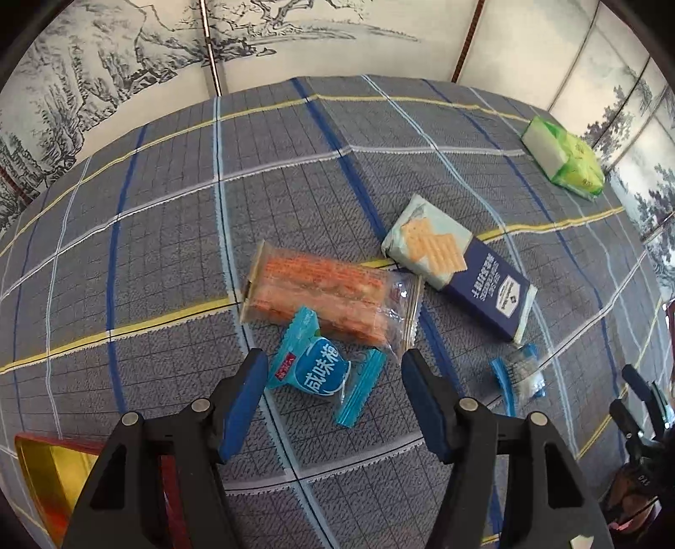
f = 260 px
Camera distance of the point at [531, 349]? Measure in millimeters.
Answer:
around 141 millimeters
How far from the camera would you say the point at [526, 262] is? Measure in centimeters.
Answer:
around 17.5 centimeters
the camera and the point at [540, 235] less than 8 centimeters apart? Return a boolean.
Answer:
false
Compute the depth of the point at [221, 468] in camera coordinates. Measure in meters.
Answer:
around 0.112 meters
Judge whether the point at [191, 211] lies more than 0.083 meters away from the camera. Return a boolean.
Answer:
true
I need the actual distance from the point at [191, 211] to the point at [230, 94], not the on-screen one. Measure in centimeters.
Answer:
around 20.8 centimeters
